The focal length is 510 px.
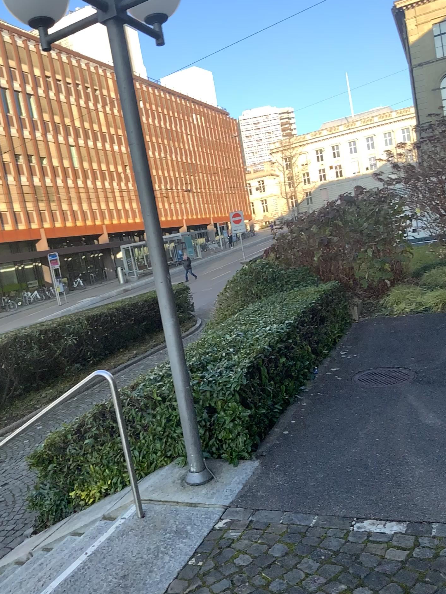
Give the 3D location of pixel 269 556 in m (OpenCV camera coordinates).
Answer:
(0.24, 1.32, 2.58)

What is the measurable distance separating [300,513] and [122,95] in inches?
109

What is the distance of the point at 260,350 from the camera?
15.7 feet

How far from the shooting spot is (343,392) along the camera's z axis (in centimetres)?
498

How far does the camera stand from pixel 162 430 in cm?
421

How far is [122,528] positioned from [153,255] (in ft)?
5.73

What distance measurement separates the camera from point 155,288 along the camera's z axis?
3447mm

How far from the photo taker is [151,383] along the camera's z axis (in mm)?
4460

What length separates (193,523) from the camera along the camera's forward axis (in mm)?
3031

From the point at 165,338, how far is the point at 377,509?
169 centimetres

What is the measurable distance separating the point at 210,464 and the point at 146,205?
190 centimetres

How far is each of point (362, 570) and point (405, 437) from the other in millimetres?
1534

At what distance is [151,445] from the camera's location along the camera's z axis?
162 inches

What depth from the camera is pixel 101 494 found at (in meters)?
4.16

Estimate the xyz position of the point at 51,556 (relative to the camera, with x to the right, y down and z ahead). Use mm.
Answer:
(-1085, 1641, 3210)

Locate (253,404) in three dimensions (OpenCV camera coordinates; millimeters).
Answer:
(264, 940, 4426)

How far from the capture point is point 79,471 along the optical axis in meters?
4.51

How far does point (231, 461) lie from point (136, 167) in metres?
2.23
